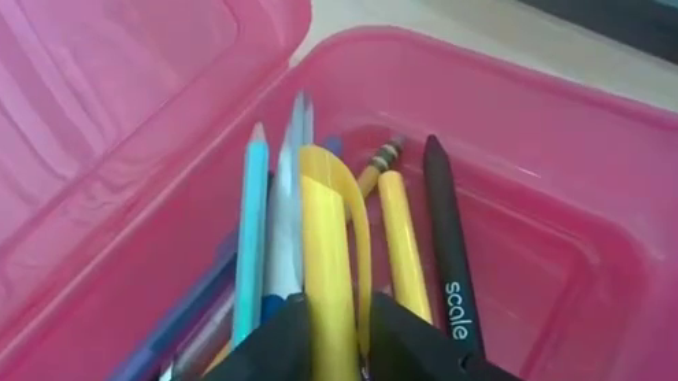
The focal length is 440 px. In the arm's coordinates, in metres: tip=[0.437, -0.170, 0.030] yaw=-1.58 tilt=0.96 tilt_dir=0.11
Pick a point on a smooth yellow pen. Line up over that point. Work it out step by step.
Smooth yellow pen: pixel (333, 261)
Spot straight below the gripper: (341, 318)
Offset right in the picture ≈ 0.000 m
Offset up in the picture ≈ 0.007 m
Picture right, in the arm's axes = (cos(yaw), sin(yaw)) = (cos(-1.58), sin(-1.58)) = (-0.009, -1.000)
Picture up, in the arm's axes = (-sin(yaw), cos(yaw)) = (1.000, -0.009)
Move = offset right × picture right + offset up × picture up = 0.000 × (-0.009, -1.000) + 0.007 × (1.000, -0.009) = (0.007, 0.000) m
New position = tip + move = (0.437, -0.170) + (0.007, 0.000) = (0.444, -0.170) m
Distance to move = √(0.007² + 0.000²) = 0.007 m
Lined up to begin with (within 0.02 m)? 0.007 < 0.02, so yes
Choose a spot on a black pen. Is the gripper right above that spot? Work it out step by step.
Black pen: pixel (451, 274)
Spot straight below the gripper: (341, 318)
Offset right in the picture ≈ 0.033 m
Offset up in the picture ≈ 0.021 m
Picture right, in the arm's axes = (cos(yaw), sin(yaw)) = (cos(-1.58), sin(-1.58)) = (-0.009, -1.000)
Picture up, in the arm's axes = (-sin(yaw), cos(yaw)) = (1.000, -0.009)
Move = offset right × picture right + offset up × picture up = 0.033 × (-0.009, -1.000) + 0.021 × (1.000, -0.009) = (0.021, -0.033) m
New position = tip + move = (0.437, -0.170) + (0.021, -0.033) = (0.458, -0.203) m
Distance to move = √(0.021² + (-0.033)²) = 0.039 m
Lined up (within 0.02 m)? 0.039 ≥ 0.02, so no
